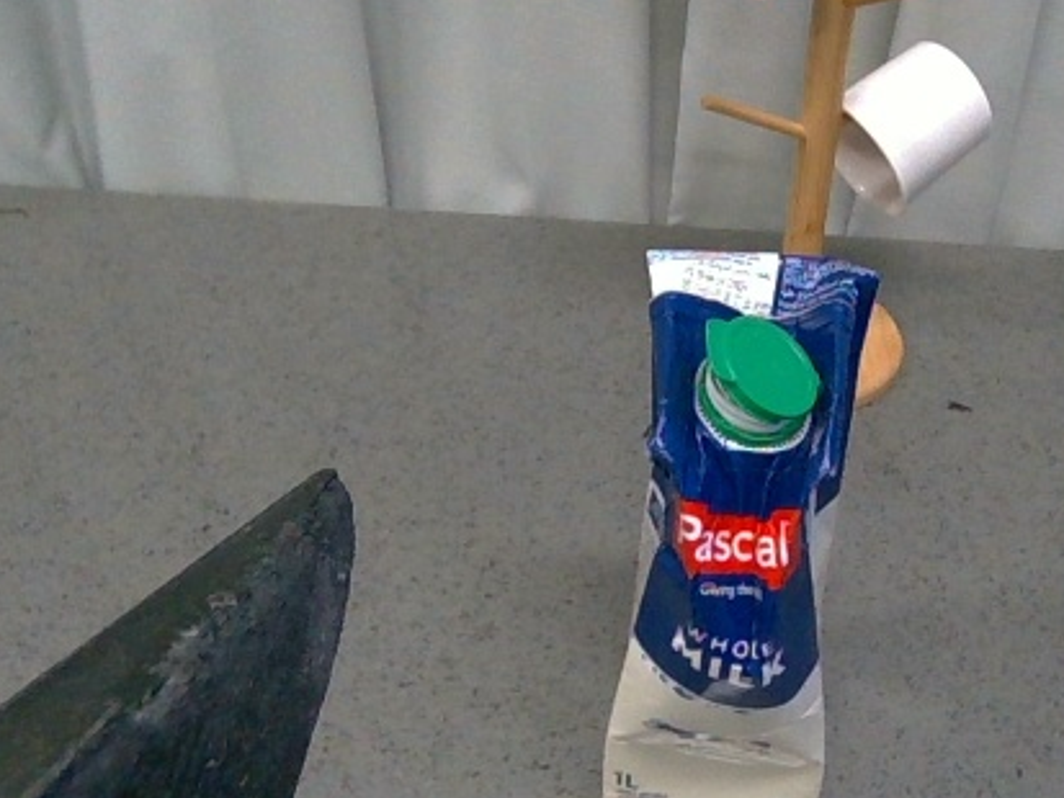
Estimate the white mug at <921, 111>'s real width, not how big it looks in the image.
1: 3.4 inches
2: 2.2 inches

1

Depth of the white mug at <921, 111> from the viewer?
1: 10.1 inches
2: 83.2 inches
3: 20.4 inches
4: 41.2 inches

3

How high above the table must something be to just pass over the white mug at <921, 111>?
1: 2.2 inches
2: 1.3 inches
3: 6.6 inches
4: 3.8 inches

3

